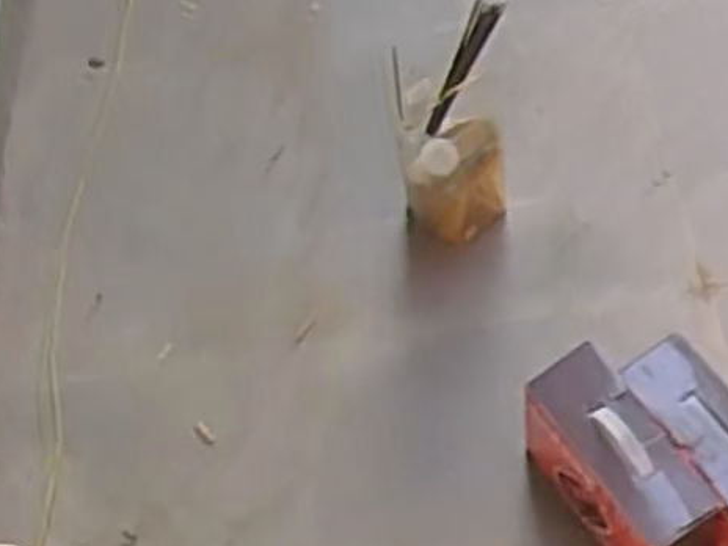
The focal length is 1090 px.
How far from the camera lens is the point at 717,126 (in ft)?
5.58

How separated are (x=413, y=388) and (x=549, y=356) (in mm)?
198

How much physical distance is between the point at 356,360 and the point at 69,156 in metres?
0.57

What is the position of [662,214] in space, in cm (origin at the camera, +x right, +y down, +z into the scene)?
(45.8, -9.0, 162.9)

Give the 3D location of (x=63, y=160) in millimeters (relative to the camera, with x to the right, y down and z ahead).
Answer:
(-455, -175, 1755)

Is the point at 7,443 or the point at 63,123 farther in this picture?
the point at 63,123

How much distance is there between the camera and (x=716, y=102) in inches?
67.82

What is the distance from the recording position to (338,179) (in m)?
1.68

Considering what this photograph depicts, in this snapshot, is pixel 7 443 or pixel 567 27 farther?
pixel 567 27

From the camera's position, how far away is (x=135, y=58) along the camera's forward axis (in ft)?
6.07

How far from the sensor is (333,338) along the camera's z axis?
5.171ft

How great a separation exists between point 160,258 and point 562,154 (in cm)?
62.7

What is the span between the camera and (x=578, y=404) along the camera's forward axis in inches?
50.37

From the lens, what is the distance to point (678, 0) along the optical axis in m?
1.87

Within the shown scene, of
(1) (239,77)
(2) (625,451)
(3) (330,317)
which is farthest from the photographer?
(1) (239,77)

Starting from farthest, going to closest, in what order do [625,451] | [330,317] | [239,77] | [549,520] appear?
[239,77], [330,317], [549,520], [625,451]

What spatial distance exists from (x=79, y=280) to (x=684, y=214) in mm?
904

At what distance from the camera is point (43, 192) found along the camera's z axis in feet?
5.65

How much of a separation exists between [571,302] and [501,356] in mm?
130

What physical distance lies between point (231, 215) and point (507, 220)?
1.340ft

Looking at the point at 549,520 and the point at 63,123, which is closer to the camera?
the point at 549,520

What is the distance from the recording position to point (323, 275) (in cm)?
162.7

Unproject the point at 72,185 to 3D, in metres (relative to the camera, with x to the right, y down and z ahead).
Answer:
(-0.435, -0.135, 1.736)
